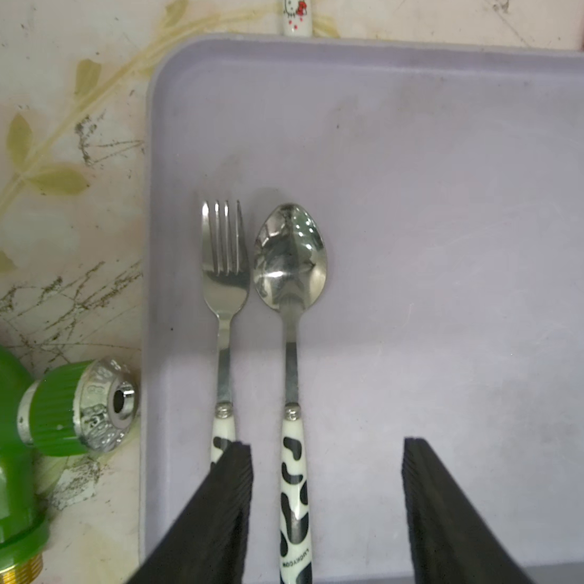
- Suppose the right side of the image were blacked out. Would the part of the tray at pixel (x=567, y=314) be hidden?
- Yes.
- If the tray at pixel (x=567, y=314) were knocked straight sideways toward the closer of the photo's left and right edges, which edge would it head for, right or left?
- Right.
